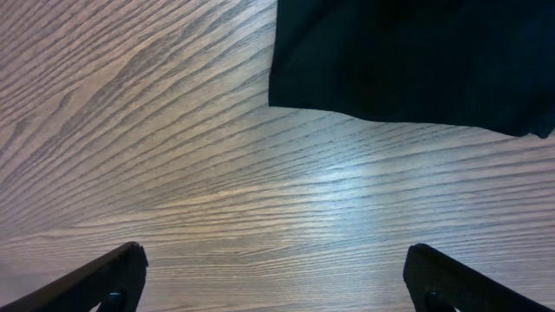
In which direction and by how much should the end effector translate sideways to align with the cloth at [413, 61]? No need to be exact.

Best guess: 7 centimetres to the right.

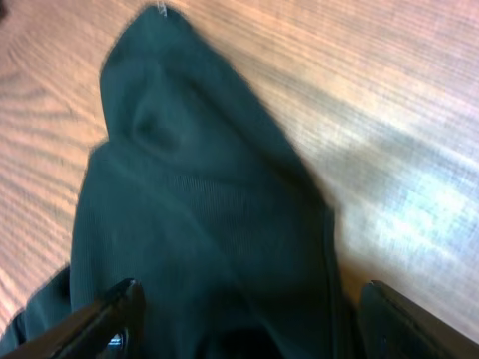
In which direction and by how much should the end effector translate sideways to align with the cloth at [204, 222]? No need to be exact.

Best guess: 2 centimetres to the left.

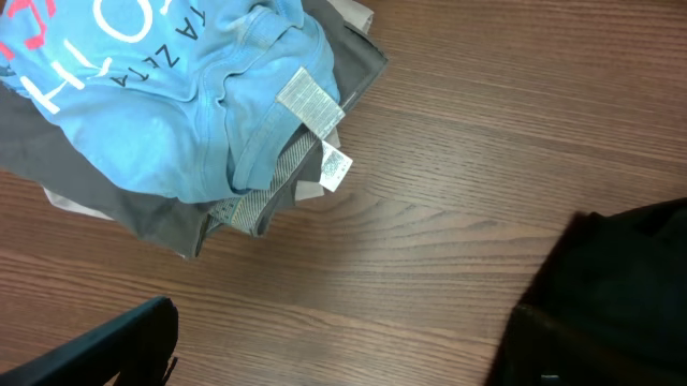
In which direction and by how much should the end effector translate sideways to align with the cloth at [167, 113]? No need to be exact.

Best guess: 12 centimetres to the left.

